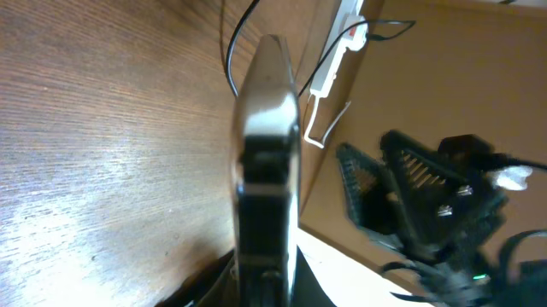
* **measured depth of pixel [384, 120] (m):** 0.860
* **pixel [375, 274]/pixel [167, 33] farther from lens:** pixel [375, 274]
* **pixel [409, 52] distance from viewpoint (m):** 0.838
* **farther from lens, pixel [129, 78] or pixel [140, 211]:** pixel [140, 211]
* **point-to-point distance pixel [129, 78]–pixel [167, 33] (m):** 0.044
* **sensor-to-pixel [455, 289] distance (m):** 0.217
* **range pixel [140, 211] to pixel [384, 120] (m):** 0.782
